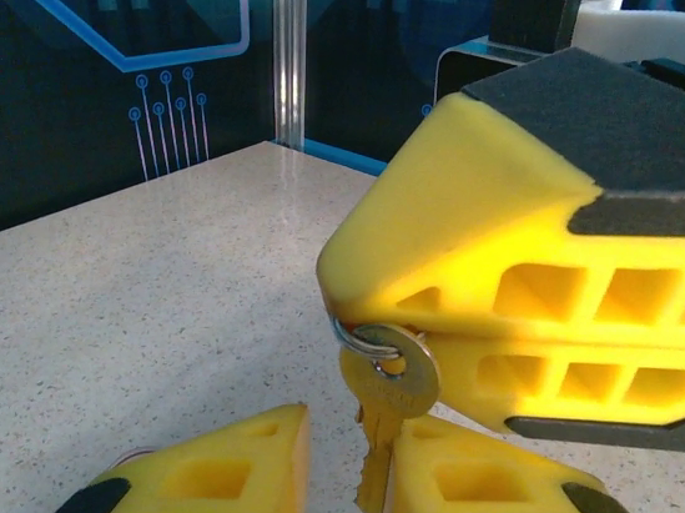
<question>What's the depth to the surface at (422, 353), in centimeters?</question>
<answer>It's roughly 6.8 cm from the lens.</answer>
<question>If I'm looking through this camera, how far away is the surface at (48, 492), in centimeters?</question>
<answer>Looks like 28.3 cm.</answer>
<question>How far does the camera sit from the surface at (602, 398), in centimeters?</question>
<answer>It's roughly 7.4 cm from the lens.</answer>
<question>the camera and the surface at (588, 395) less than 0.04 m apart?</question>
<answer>No.</answer>
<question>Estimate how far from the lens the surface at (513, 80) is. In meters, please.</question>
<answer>The camera is 0.080 m from the surface at (513, 80).</answer>
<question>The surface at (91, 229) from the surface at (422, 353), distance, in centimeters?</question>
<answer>Somewhere around 56.0 cm.</answer>
